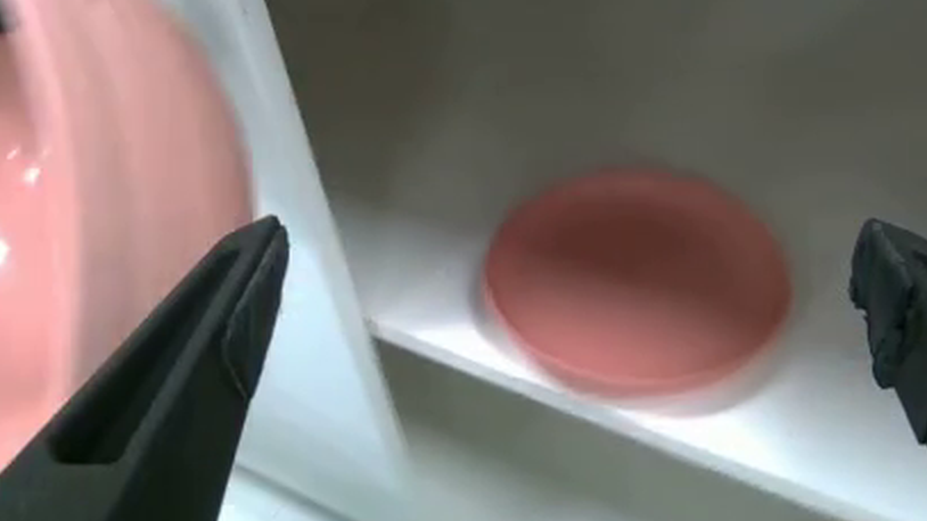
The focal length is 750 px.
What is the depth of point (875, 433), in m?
0.348
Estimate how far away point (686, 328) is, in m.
0.373
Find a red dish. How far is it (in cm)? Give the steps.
Position in the image: (636, 283)
Opposite edges: (481, 288), (791, 288)
Apparent span = 791 − 481 = 310 px
Physical span ≈ 16.0 cm
Depth = focal length × physical span ÷ apparent span = 750 × 16.0 ÷ 310 = 38.7 cm
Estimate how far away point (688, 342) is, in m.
0.368
